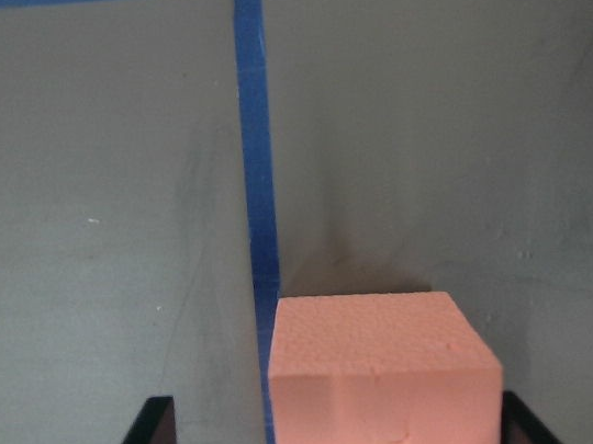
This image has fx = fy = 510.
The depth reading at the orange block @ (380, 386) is 12.8 centimetres.
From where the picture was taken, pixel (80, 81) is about 17.2 centimetres away.
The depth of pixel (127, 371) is 18.9 centimetres.
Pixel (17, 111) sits 17.3 centimetres from the camera.
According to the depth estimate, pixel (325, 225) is 18.1 centimetres from the camera.
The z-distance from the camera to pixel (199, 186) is 17.8 centimetres.
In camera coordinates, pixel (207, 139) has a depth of 17.5 centimetres.
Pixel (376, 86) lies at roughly 17.3 centimetres from the camera.
